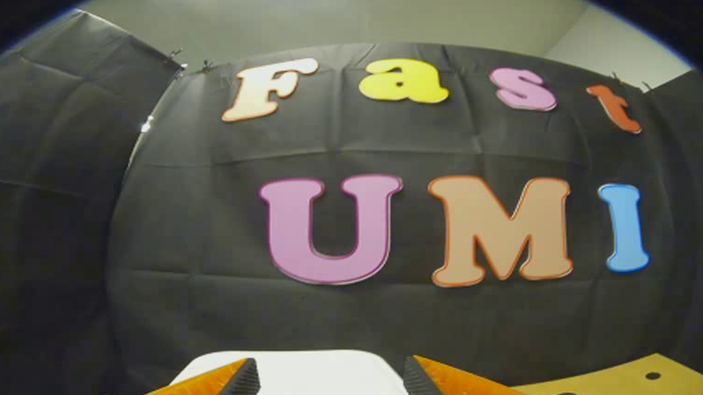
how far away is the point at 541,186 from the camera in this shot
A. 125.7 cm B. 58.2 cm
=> B
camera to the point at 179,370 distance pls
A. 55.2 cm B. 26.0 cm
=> A
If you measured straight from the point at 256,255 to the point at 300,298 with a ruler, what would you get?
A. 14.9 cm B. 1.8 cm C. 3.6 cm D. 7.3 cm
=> A
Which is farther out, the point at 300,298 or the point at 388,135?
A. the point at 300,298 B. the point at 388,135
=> B
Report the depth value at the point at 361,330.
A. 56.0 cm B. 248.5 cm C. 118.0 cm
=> A
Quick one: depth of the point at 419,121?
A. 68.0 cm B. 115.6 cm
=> A
